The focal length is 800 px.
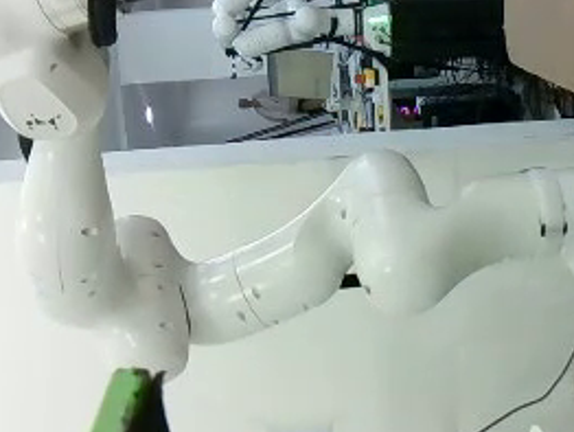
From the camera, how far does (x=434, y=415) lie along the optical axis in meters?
1.16

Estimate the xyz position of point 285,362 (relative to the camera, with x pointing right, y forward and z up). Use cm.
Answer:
(-0.4, 115.0, -21.5)

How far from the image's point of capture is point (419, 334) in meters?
1.14

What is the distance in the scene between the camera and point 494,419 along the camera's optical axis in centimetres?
115.6

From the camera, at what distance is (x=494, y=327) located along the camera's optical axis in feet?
3.71

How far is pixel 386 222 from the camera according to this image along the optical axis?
2.614 feet

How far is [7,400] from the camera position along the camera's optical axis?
3.882ft

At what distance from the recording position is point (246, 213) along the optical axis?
114.0 centimetres

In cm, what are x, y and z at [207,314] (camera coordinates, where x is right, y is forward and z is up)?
(-8.7, 84.6, -10.6)

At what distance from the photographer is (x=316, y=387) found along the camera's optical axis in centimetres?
115.5

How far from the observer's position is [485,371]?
1143mm

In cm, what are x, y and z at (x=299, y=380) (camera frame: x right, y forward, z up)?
(1.5, 115.5, -24.2)
